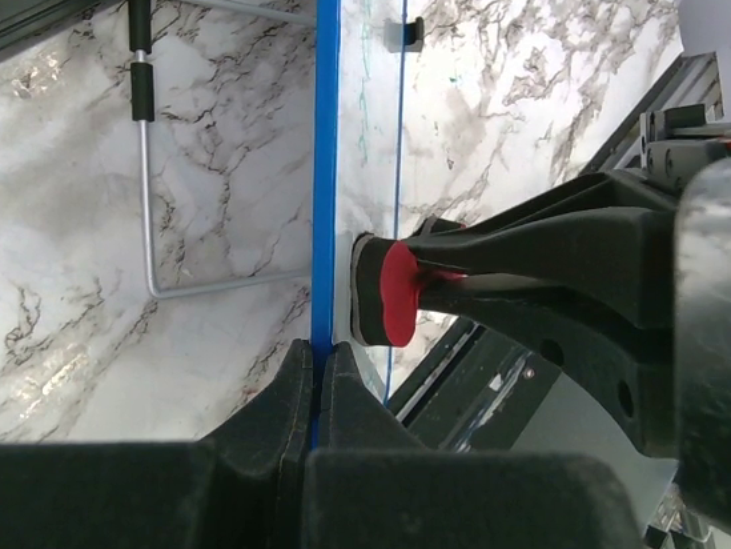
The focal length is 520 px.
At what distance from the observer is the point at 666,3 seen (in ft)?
1.931

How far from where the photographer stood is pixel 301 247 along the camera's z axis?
0.320 metres

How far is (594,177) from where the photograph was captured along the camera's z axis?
176 mm

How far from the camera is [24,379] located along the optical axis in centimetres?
23.3

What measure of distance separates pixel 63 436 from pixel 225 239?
0.421ft

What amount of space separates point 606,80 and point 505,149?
176mm

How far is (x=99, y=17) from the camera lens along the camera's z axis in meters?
0.237

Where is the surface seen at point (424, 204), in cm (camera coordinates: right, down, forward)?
(4.3, -5.1, 38.6)

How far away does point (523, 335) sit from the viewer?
15.2 cm

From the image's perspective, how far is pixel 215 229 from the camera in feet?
0.931

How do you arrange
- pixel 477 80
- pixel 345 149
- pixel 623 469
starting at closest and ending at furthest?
pixel 345 149
pixel 477 80
pixel 623 469

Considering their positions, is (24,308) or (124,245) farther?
(124,245)

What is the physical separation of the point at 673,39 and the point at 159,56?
23.48 inches

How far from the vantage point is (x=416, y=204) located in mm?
381

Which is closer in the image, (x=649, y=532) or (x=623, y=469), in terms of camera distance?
(x=623, y=469)

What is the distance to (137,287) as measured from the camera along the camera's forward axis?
0.262 m

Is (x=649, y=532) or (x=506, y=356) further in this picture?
(x=649, y=532)

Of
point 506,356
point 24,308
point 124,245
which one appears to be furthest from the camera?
point 506,356

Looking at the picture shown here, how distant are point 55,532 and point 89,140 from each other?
9.85 inches

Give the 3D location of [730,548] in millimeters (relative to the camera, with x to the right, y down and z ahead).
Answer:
(626, 470, 897)

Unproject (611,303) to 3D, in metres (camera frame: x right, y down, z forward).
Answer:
(0.051, 0.006, 0.110)

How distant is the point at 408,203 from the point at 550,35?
8.68 inches

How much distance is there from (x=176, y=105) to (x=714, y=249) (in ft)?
0.814
